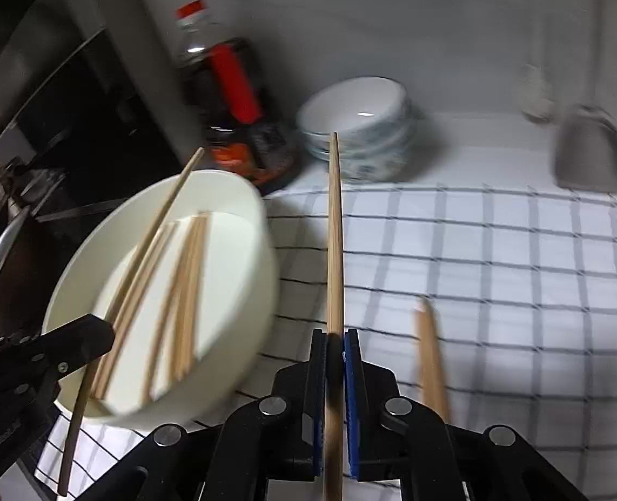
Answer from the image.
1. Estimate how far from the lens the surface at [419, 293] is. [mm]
Roughly 269 mm.
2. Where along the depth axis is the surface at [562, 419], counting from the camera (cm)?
It's roughly 16 cm from the lens.
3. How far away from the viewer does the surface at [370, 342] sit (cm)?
About 25 cm.
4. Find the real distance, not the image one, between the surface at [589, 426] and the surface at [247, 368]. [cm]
27 cm or so.
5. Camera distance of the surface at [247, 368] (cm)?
That's 25 cm.
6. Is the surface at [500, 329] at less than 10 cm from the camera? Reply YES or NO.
NO.
